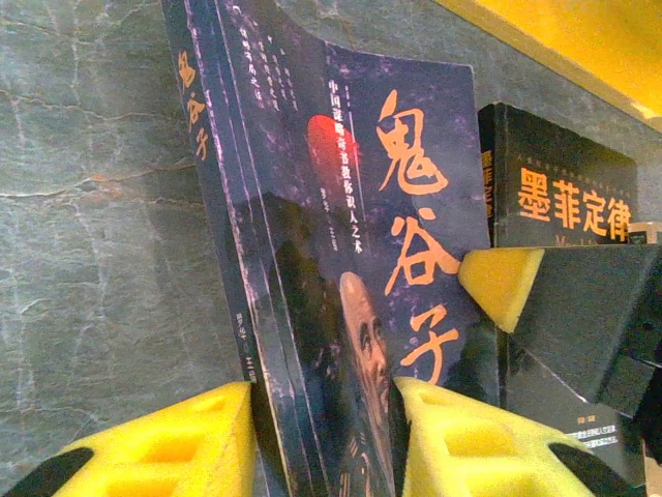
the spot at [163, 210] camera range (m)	0.137
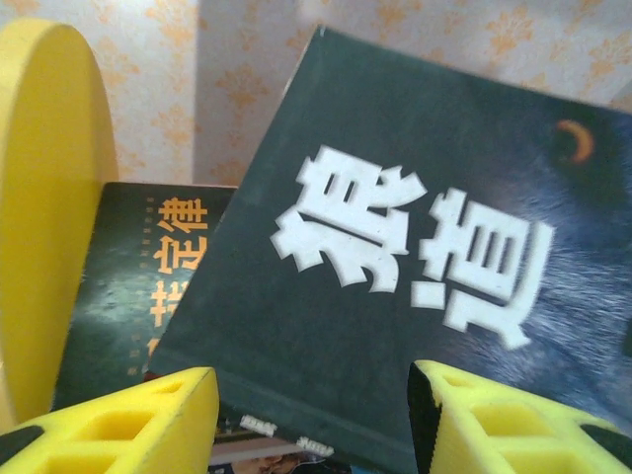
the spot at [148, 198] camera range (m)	0.229
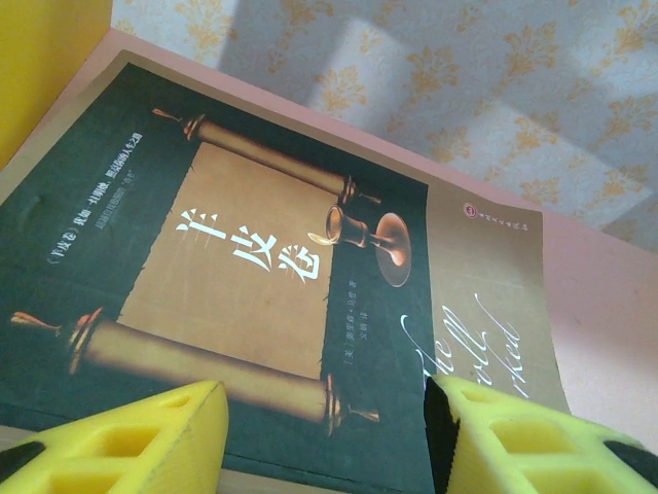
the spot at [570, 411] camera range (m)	0.179
